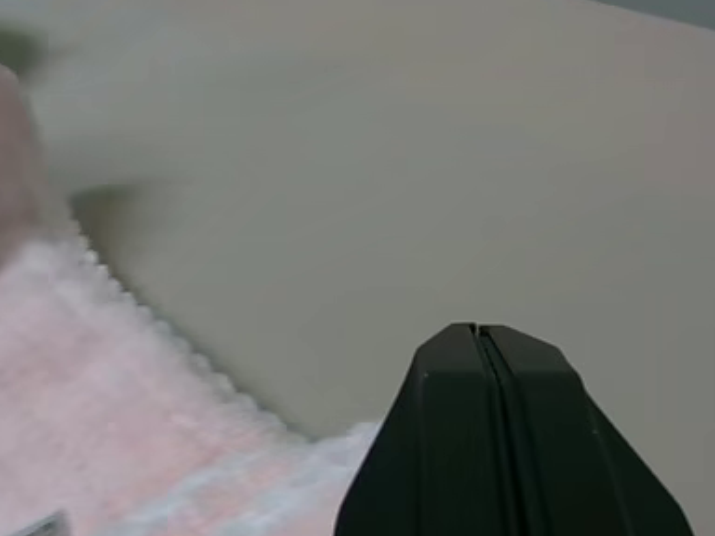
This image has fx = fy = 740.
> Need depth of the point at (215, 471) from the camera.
As far as I can tell, the point at (215, 471) is 0.159 metres from the camera.
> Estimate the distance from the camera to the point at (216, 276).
The distance between the lens and the point at (216, 276) is 0.240 metres.
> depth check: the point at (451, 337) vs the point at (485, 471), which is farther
When the point at (451, 337) and the point at (485, 471) are compared by camera distance, the farther is the point at (451, 337).
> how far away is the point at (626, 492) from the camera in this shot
The depth of the point at (626, 492) is 0.064 metres.
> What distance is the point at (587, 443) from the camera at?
From the lens, the point at (587, 443) is about 0.067 metres away.
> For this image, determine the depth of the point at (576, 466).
The estimated depth of the point at (576, 466) from the camera is 0.064 metres.
